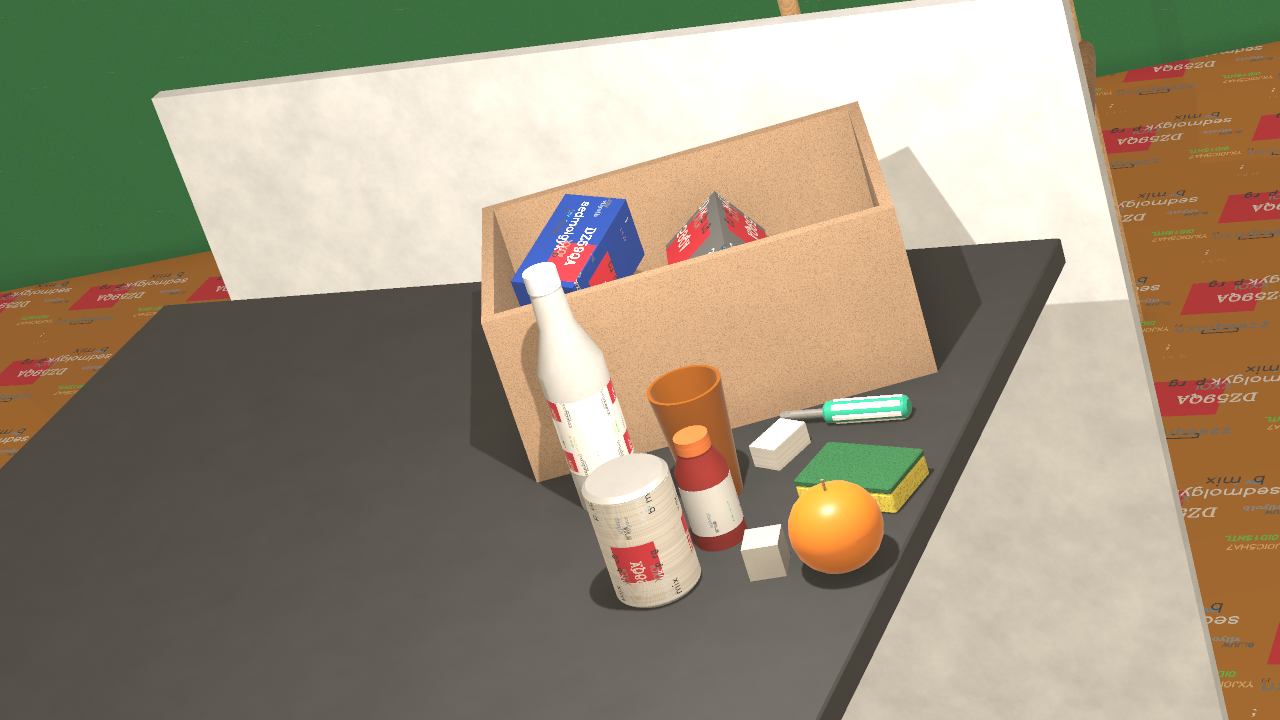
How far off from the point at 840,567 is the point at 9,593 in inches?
34.18

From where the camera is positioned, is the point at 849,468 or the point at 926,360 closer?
the point at 849,468

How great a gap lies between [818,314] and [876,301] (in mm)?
53

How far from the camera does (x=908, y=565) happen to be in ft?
7.117

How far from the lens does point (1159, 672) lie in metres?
2.969

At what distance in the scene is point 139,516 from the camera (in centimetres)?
260.1

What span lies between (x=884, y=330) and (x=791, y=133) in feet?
0.892

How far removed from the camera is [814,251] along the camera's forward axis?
2.344m

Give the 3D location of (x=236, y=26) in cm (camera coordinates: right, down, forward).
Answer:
(-76.1, -62.9, 499.9)

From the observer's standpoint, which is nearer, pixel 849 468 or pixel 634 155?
pixel 849 468

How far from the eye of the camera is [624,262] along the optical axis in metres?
2.460

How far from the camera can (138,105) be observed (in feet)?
16.785

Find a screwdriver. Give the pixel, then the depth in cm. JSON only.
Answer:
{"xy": [858, 409], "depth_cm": 235.1}

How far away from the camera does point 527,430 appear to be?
7.905ft

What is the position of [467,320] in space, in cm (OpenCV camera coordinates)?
(-18.1, -4.2, 278.6)

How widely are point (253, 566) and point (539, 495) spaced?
27.6 centimetres

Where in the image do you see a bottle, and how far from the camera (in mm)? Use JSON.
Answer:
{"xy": [707, 491], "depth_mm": 2212}

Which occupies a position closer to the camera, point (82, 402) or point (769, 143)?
point (769, 143)

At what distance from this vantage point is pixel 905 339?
2.388 metres
